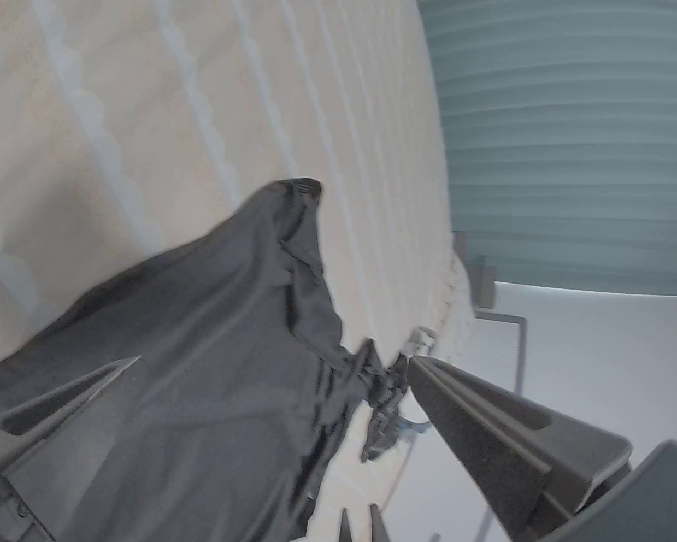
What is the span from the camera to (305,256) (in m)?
0.262

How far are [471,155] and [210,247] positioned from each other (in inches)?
61.83

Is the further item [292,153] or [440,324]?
[440,324]

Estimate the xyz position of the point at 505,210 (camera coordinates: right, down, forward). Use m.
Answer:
(0.966, -0.313, 1.524)

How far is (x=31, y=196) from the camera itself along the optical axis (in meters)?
0.081

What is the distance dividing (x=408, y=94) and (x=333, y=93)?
1.323ft

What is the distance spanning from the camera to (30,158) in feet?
0.249

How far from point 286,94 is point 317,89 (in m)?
0.062

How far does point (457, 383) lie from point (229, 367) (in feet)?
0.619

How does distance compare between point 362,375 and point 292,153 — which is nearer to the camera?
point 292,153

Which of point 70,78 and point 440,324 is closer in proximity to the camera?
point 70,78

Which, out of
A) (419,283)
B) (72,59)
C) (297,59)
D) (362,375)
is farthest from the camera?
(419,283)

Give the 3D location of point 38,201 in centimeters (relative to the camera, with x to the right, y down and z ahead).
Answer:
(-14.2, -2.8, 8.5)

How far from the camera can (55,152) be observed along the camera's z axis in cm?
8.6

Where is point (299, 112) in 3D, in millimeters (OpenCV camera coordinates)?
(-35, -157, 253)

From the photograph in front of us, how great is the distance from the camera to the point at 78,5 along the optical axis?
0.067 metres

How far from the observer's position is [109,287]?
0.123m

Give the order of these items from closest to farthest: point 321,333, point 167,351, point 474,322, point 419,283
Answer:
point 167,351, point 321,333, point 419,283, point 474,322

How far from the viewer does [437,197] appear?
989mm

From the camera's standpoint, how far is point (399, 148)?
21.61 inches

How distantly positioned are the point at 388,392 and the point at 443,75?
4.500ft

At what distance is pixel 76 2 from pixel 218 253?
18.5 centimetres

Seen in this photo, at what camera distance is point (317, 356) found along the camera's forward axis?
1.126ft
